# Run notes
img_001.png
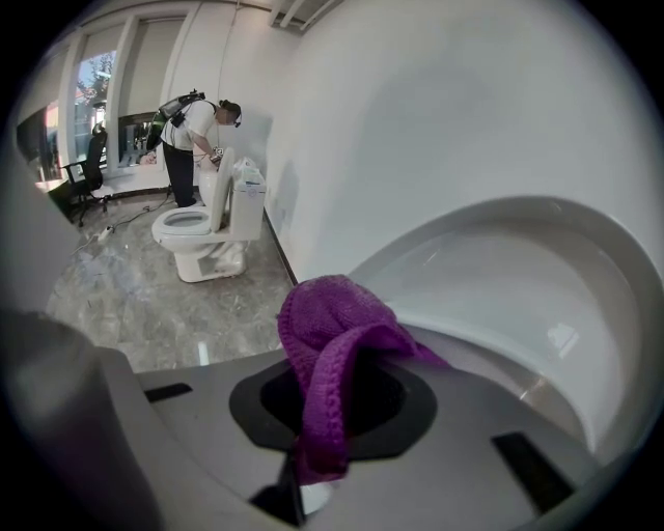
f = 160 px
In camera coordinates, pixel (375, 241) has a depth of 58.6 centimetres.
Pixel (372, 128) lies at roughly 52.1 centimetres from the camera.
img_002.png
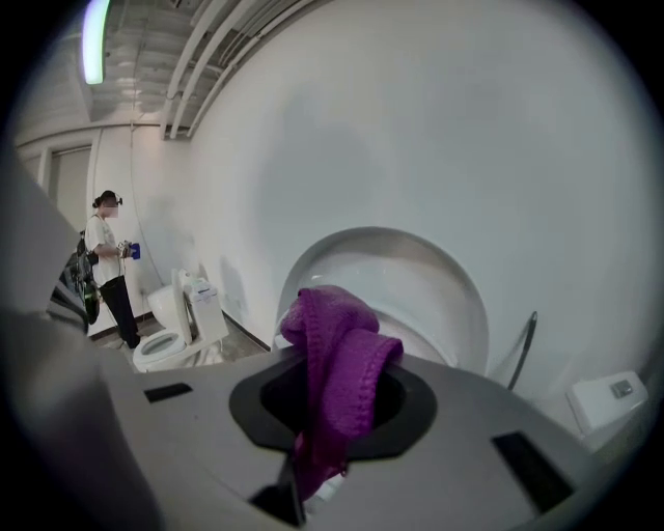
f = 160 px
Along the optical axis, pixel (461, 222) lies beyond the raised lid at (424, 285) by 17.3 centimetres.
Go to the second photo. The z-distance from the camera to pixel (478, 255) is 37.2 centimetres.
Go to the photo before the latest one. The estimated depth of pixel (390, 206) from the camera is 51.6 centimetres.
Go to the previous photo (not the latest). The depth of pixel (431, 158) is 37.4 centimetres.
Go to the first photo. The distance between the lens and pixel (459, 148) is 30.3 centimetres.
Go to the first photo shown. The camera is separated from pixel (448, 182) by 34.8 centimetres.
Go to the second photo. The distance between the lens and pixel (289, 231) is 77.3 centimetres.
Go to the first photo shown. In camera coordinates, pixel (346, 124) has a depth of 64.0 centimetres.
